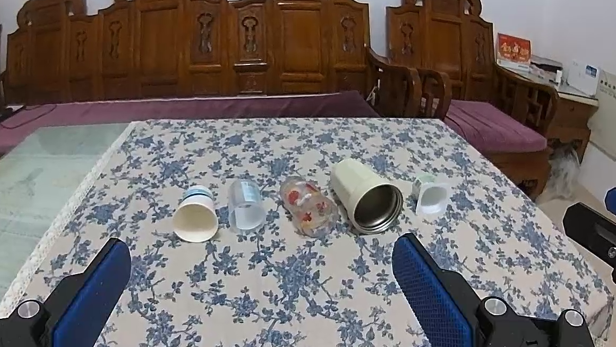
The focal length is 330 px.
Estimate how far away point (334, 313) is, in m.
0.369
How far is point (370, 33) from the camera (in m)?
1.581
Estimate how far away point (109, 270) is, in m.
0.095
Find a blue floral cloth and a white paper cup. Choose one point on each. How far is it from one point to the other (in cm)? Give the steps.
Blue floral cloth: pixel (273, 338), depth ≈ 33.4 cm
White paper cup: pixel (193, 223), depth ≈ 48.5 cm
Difference across the image ≈ 15.9 cm
Depth difference = 48.5 − 33.4 = 15.1 cm
Distance = √(difference across the image² + depth difference²) = √(15.9² + 15.1²) = 21.9 cm
